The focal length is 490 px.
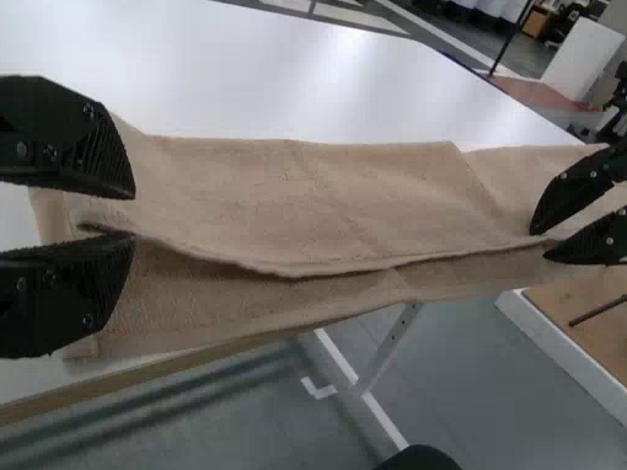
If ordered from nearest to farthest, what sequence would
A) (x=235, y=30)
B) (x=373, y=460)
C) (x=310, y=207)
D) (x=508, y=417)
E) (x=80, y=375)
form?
(x=80, y=375) < (x=310, y=207) < (x=235, y=30) < (x=373, y=460) < (x=508, y=417)

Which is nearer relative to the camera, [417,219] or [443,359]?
[417,219]

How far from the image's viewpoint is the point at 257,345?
0.873 feet

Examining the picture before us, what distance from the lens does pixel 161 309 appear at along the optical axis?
9.40 inches

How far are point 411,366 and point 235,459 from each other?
0.606 m

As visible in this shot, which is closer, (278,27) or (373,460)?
(278,27)

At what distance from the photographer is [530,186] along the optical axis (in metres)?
0.527

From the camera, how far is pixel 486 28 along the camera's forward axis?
27.840 ft

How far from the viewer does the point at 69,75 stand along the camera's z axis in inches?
15.57

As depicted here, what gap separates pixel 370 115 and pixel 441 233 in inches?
9.54

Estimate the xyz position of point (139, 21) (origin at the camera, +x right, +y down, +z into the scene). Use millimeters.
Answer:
(-205, -251, 550)

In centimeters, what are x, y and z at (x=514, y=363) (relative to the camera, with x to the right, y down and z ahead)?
(64.9, 41.5, 159.4)

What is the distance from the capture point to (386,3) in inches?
284.99

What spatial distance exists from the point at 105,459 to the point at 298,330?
85.2cm

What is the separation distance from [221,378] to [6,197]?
966 mm

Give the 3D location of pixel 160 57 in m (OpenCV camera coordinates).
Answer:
(-0.160, -0.186, 0.491)

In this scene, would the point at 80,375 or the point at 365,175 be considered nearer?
the point at 80,375

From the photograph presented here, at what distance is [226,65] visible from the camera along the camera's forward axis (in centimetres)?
54.0

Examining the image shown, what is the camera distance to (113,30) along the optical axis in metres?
0.504

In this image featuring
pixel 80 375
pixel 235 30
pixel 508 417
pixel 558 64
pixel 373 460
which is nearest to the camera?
pixel 80 375

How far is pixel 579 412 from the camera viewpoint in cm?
152.0

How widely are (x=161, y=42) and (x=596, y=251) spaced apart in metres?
0.472

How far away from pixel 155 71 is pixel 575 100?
687.0 cm
